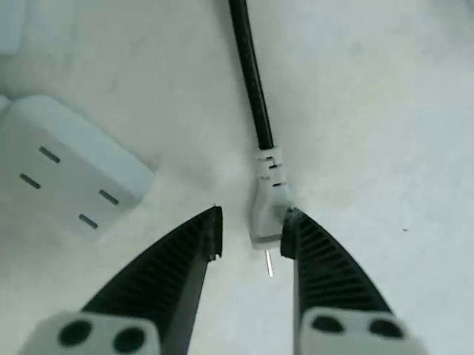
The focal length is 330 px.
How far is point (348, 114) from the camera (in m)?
0.122
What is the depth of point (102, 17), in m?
0.108
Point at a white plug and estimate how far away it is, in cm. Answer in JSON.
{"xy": [270, 197], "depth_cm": 12.8}
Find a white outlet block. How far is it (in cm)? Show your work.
Location: (69, 173)
Endpoints: (38, 213), (91, 124)
Apparent size = √((91 - 38)² + (213 - 124)²) = 104 px
True size ≈ 3.6 cm
Distance = focal length × true size / apparent size = 330 × 3.6 / 104 = 11.4 cm
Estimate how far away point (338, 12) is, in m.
0.109
